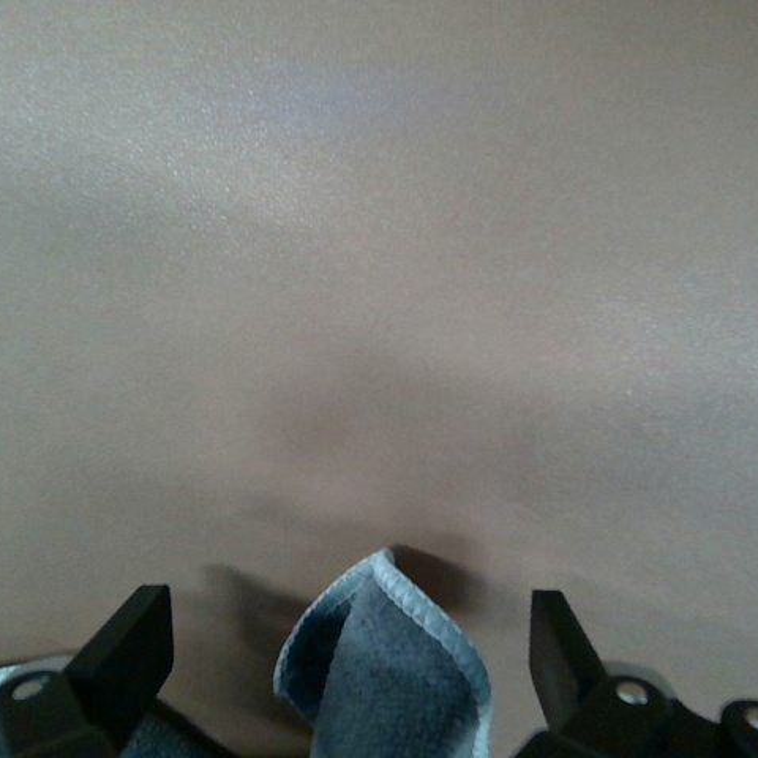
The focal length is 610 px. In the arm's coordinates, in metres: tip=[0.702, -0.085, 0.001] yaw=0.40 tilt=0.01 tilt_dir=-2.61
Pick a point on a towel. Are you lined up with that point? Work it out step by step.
Towel: at (387, 679)
Spot straight below the gripper: (357, 603)
Gap right in the image ≈ 0.009 m
Gap up in the image ≈ -0.002 m
Image right, in the arm's axes = (cos(yaw), sin(yaw)) = (cos(0.40), sin(0.40)) = (0.921, 0.389)
Image up, in the arm's axes = (-sin(yaw), cos(yaw)) = (-0.389, 0.921)
Move = gap right × image right + gap up × image up = 0.009 × (0.921, 0.389) + (-0.002) × (-0.389, 0.921) = (0.009, 0.002) m
Goal = tip + move = (0.702, -0.085) + (0.009, 0.002) = (0.711, -0.083) m
Distance to move = √(0.009² + 0.002²) = 0.009 m
Lined up (within 0.02 m)? 0.009 < 0.02, so yes
